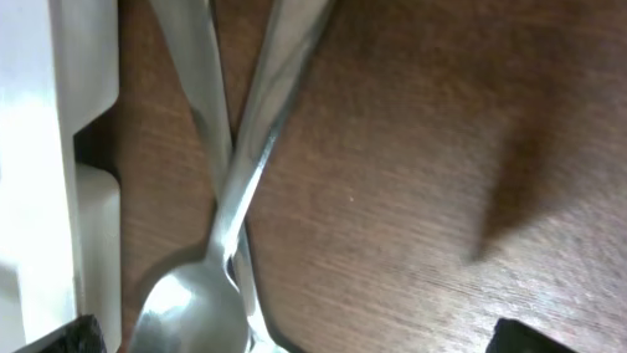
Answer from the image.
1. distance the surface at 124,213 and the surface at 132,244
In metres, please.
0.012 metres.
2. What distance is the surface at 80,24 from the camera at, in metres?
0.099 metres.
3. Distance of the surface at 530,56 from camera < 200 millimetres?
Yes.
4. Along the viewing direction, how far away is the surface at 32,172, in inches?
3.0 inches.
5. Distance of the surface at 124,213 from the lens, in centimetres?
13.8 centimetres.
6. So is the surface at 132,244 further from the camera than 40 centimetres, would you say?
No.
